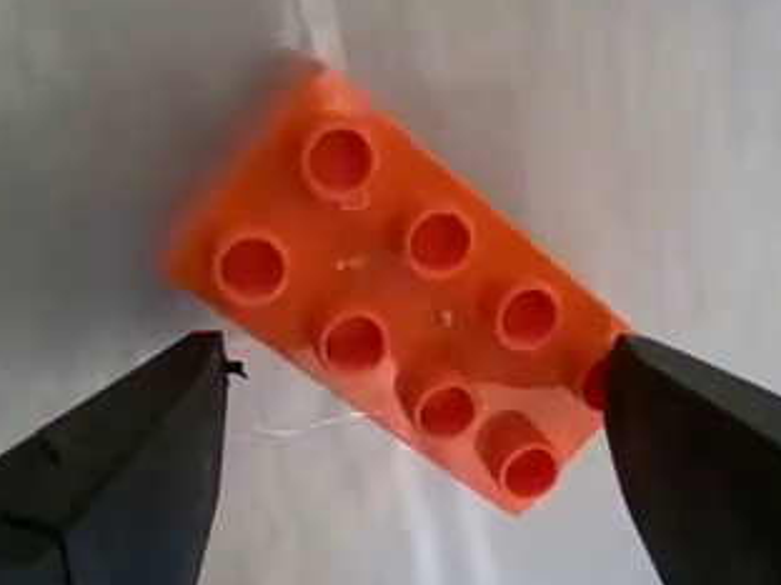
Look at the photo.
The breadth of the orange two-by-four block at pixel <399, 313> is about 0.029 m.
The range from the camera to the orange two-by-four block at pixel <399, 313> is 0.099 m.
